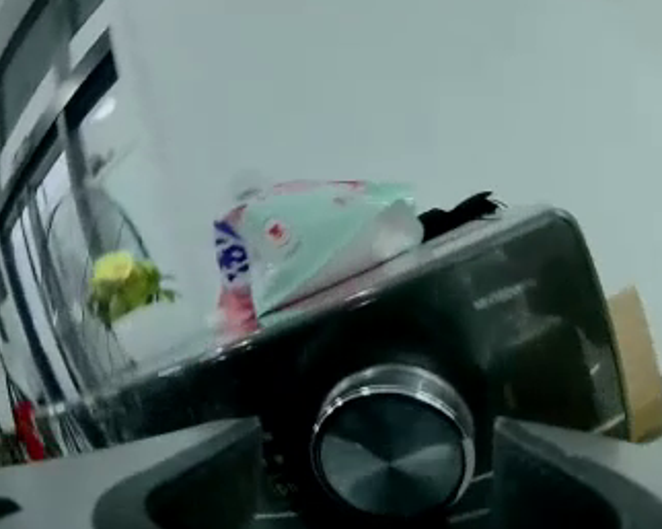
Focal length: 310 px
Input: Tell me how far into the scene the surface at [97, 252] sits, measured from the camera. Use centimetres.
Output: Approx. 97.5 cm.
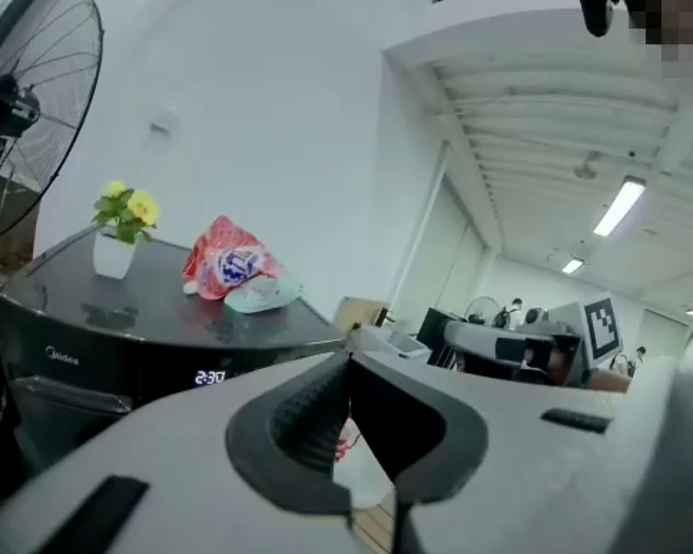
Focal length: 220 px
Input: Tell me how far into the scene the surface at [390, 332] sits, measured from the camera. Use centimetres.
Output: Approx. 194.6 cm.
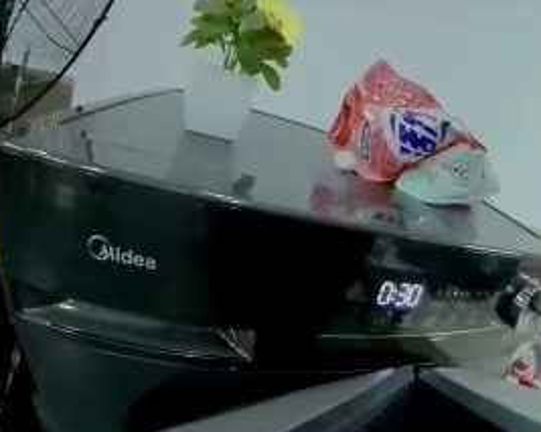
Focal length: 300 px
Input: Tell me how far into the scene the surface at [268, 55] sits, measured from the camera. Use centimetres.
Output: Approx. 30.9 cm.
